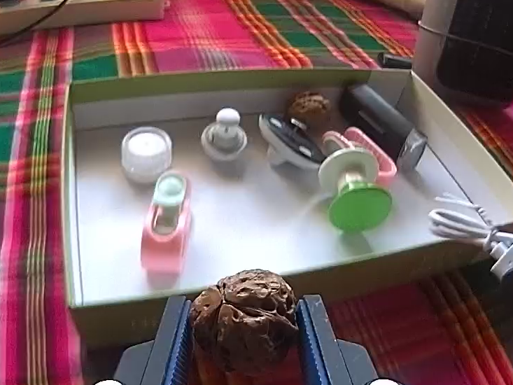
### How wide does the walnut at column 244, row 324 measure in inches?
1.1 inches.

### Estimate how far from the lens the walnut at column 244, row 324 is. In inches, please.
3.8 inches.

